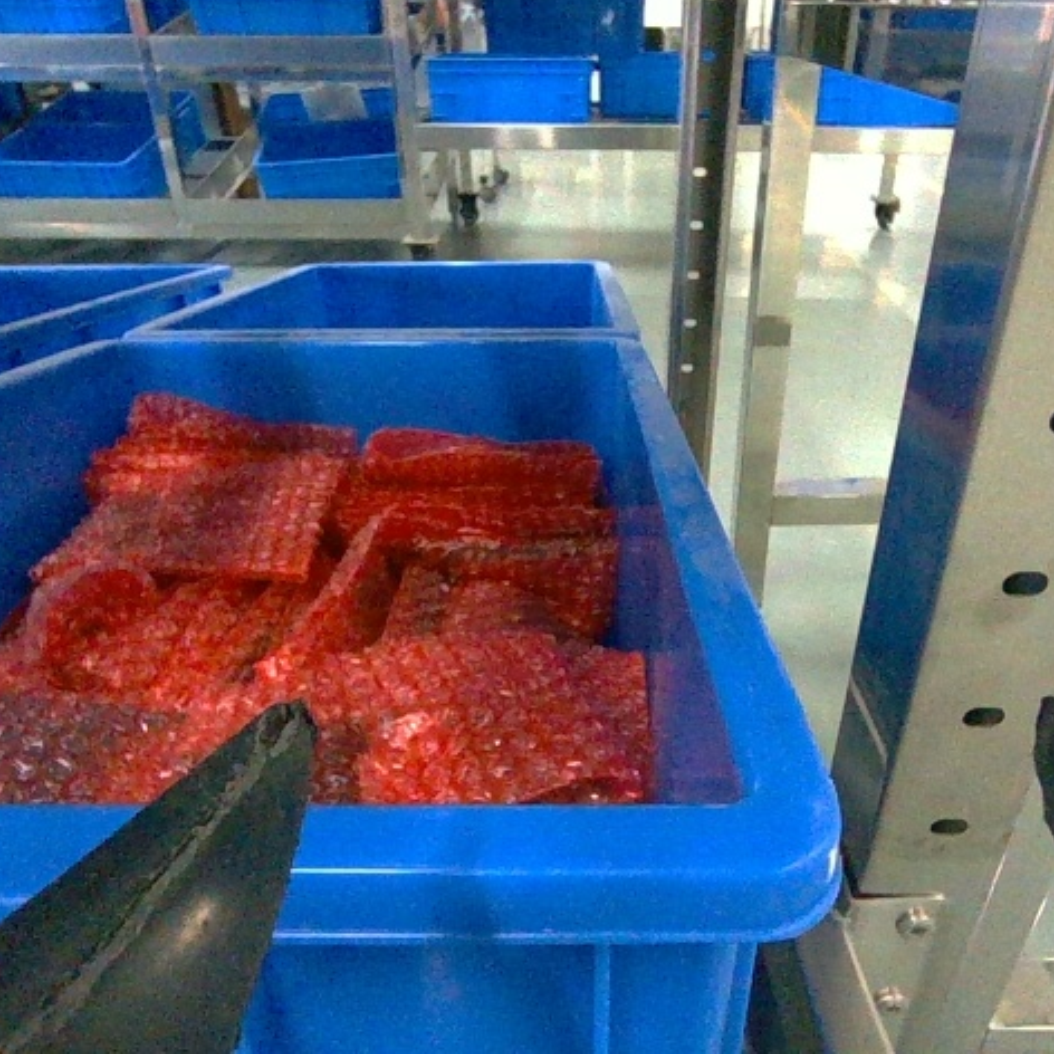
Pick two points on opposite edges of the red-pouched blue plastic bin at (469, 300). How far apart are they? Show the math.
True size: about 34.4 cm
Opposite edges: (211, 300), (626, 300)
Size in pixels = 626 - 211 = 415 px
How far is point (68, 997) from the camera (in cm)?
6.1
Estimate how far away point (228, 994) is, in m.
0.083
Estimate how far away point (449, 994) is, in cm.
16.4
